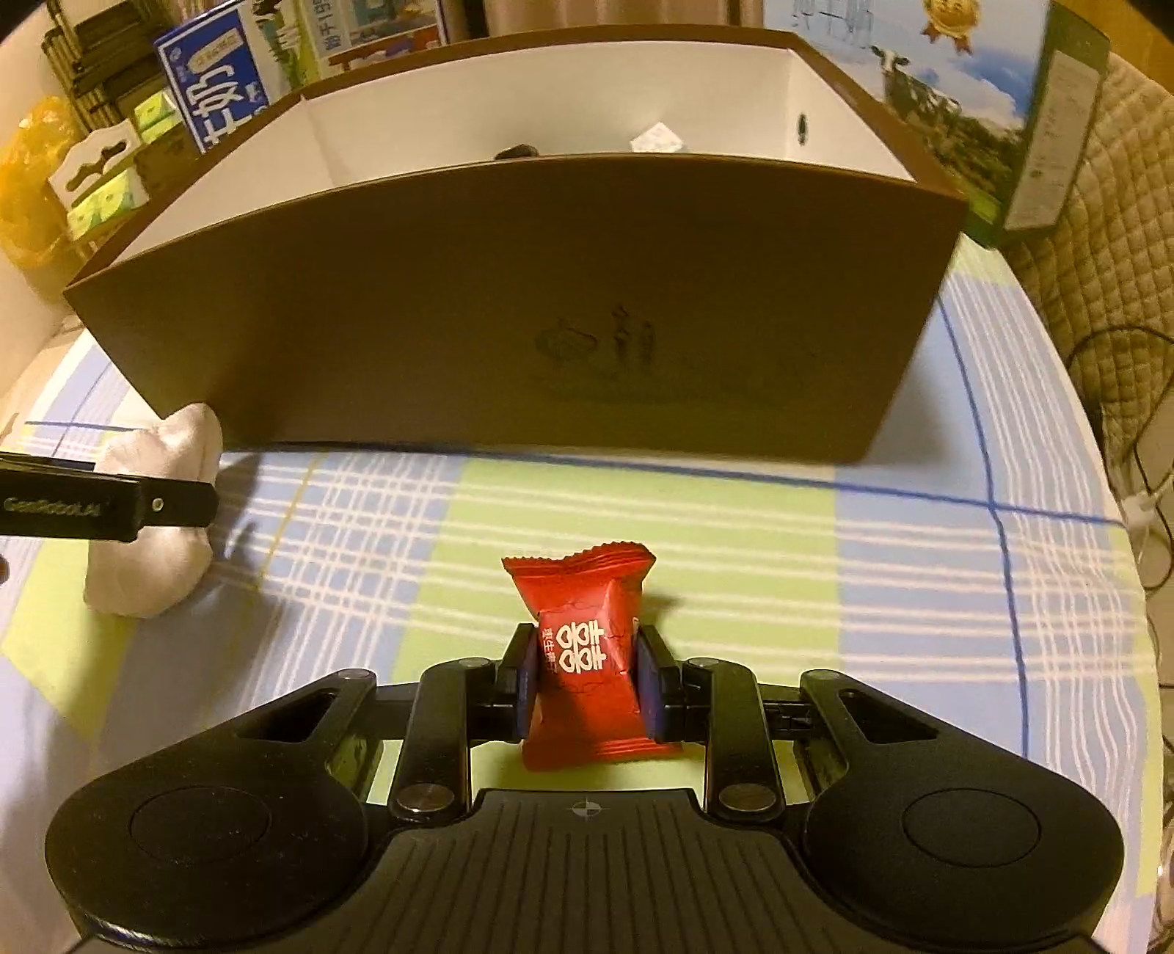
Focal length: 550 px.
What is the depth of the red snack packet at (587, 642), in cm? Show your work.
Actual size ≈ 5.3 cm
Endpoints: (577, 554), (601, 760)
Size in the image = √((601 - 577)² + (760 - 554)²) = 207 px
Depth = focal length × actual size / size in the image = 550 × 5.3 / 207 = 14.1 cm
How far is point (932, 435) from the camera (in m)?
0.203
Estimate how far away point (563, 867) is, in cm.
4.7
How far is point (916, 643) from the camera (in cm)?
16.0
